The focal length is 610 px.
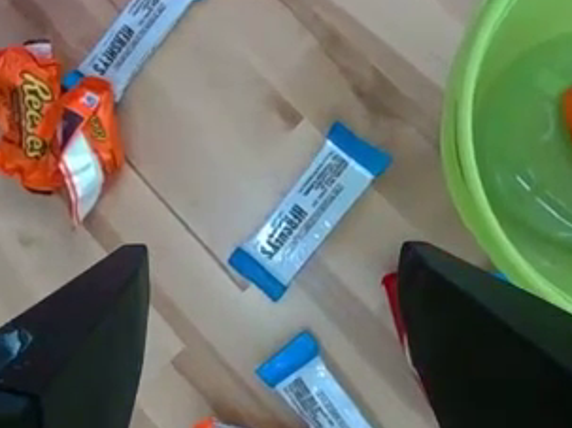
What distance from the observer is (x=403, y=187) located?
314 mm

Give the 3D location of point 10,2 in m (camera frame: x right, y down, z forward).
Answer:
(-0.164, -0.125, 0.343)

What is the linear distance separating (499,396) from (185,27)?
28.9 centimetres

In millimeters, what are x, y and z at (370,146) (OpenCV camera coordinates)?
(42, -34, 310)

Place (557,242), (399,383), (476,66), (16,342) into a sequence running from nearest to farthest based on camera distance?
(16,342)
(476,66)
(557,242)
(399,383)

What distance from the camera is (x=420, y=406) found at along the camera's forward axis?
318mm

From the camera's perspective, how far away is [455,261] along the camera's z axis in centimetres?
10.1

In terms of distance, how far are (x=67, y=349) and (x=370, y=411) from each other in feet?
0.910

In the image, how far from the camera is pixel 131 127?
0.335 meters

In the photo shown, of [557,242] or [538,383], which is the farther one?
[557,242]

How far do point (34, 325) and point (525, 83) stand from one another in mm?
278

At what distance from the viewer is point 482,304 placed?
8.4cm

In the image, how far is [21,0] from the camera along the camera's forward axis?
0.342m

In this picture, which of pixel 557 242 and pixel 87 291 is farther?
pixel 557 242

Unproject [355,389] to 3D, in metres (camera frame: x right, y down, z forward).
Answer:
(0.034, 0.088, 0.322)

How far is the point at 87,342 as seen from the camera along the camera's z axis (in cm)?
6.9

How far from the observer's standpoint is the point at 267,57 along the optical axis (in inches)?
12.66

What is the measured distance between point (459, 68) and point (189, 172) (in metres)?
0.168

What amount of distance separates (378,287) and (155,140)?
14.2 cm

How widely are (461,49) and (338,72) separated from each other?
0.113 meters

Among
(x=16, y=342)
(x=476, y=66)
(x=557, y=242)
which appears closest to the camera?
(x=16, y=342)

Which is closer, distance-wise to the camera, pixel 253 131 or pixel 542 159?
pixel 542 159

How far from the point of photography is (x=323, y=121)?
0.319 m
